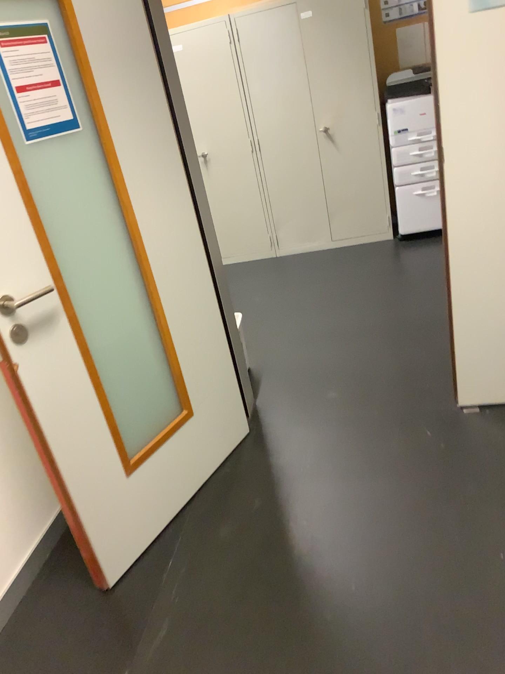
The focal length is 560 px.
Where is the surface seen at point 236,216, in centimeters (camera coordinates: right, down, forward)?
(-12, -98, 480)

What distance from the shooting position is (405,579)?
164 centimetres

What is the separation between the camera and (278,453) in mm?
2326

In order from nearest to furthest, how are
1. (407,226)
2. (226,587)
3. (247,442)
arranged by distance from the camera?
1. (226,587)
2. (247,442)
3. (407,226)

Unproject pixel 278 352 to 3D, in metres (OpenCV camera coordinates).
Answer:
(0.16, 0.13, 3.19)

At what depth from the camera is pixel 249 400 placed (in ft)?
8.95

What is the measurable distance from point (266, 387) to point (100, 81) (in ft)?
5.41

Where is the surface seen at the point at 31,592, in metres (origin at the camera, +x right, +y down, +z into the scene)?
(-0.75, 0.90, 1.91)

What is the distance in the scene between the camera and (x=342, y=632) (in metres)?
1.53

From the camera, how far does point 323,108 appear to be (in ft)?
14.1

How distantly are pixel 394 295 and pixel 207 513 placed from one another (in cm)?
207

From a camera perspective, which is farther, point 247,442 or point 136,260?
point 247,442

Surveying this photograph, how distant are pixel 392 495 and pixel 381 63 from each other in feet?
11.2

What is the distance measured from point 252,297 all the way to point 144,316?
85.0 inches

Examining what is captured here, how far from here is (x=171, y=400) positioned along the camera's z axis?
2.09 m

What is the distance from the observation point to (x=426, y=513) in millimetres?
1859

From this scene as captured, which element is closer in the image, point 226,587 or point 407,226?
point 226,587

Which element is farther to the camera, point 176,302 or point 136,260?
point 176,302

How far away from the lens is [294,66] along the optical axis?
422cm

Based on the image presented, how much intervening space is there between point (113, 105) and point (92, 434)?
1.03 metres

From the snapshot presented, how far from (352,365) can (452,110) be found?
1.36 m

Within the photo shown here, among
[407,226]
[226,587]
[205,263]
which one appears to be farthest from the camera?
[407,226]

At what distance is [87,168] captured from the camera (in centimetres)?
171
